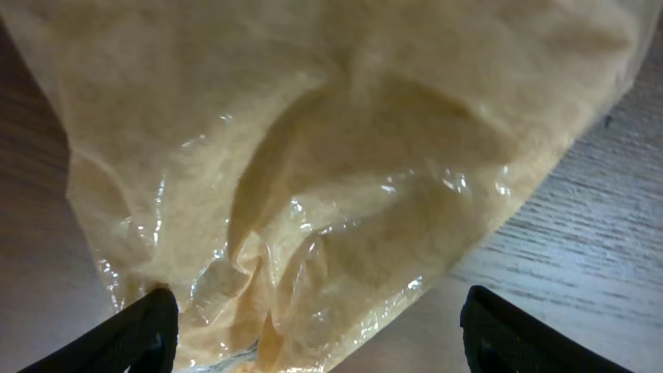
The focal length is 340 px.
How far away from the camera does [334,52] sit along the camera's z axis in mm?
94

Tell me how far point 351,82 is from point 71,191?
0.386ft

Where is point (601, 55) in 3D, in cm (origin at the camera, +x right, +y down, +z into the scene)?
(7.0, -3.5, 8.7)

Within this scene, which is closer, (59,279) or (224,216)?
(224,216)

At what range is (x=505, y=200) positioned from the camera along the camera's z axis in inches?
4.41

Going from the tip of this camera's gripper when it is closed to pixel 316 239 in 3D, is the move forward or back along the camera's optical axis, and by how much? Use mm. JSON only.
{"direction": "forward", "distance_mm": 28}

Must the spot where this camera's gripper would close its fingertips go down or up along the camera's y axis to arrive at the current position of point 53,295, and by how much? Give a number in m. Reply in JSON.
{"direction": "down", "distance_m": 0.024}

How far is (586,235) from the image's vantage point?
0.118 meters

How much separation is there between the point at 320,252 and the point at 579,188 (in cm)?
9.0

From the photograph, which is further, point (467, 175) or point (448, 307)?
point (448, 307)

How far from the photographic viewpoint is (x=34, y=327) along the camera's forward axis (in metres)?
0.197

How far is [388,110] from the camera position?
3.98 inches

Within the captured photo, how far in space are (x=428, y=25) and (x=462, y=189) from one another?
50mm

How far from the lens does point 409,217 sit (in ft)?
0.380

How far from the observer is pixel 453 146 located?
4.04 inches

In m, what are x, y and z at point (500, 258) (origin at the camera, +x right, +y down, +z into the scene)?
(0.065, 0.027, 0.128)

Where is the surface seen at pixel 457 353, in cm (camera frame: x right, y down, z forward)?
(6.1, 8.2, 16.4)

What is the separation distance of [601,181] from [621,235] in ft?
0.085

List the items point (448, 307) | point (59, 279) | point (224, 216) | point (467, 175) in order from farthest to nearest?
point (59, 279)
point (448, 307)
point (224, 216)
point (467, 175)

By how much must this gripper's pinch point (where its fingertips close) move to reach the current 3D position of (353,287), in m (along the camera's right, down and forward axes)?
(0.009, 0.004, 0.031)

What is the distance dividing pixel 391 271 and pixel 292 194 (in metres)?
0.047

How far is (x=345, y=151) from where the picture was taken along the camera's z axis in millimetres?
107

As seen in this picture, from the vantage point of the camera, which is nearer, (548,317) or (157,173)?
(157,173)

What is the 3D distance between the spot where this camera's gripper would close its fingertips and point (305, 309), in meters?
0.039

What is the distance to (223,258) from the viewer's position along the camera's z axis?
0.437 feet

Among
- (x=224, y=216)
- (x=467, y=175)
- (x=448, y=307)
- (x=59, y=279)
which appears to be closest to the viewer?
(x=467, y=175)
